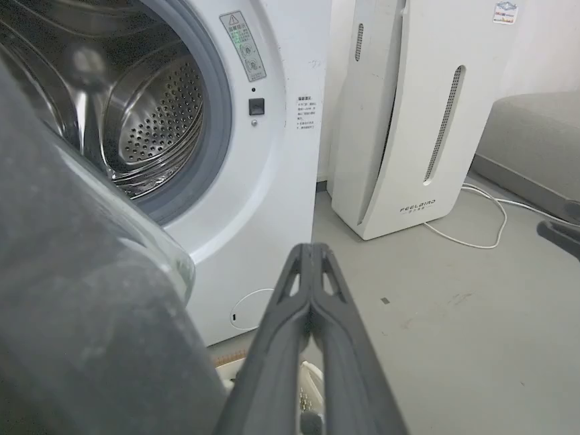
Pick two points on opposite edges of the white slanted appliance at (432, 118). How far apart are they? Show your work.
Real size ≈ 41.5 cm
Endpoints: (339, 102), (483, 127)
Size in the image = √((483 - 339)² + (127 - 102)²) = 146 px
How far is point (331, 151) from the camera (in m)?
1.14
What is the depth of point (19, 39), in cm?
54.2
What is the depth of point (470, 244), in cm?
106.1
